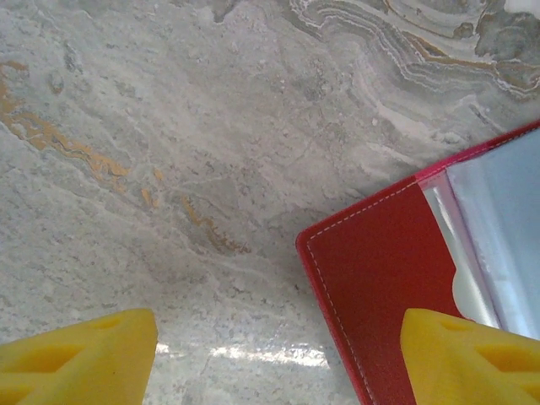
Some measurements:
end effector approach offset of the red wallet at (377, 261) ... 0.04 meters.
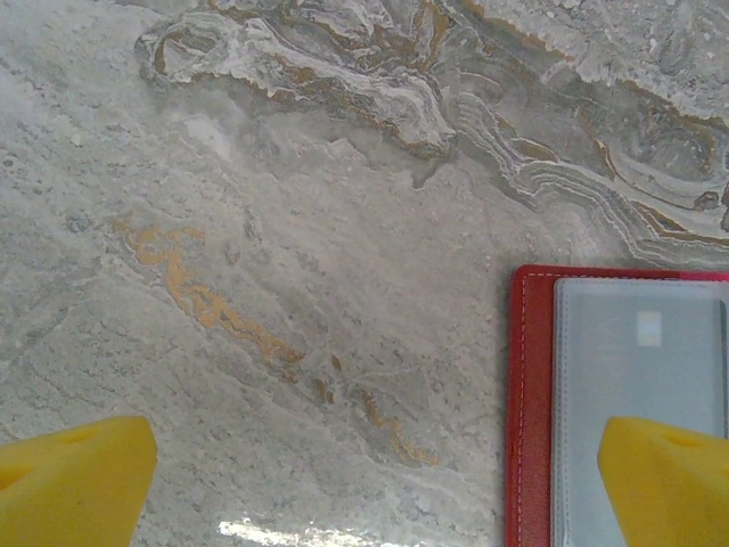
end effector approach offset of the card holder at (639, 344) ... 0.06 meters.
